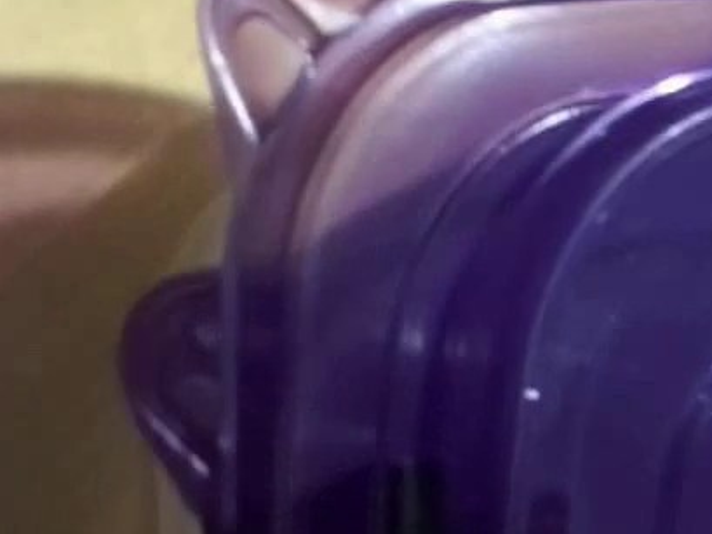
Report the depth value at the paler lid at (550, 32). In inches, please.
6.6
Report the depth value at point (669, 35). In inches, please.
6.9
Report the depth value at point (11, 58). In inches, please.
8.6
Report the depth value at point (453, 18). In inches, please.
6.4
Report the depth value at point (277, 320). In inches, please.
6.1
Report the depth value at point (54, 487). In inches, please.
9.5
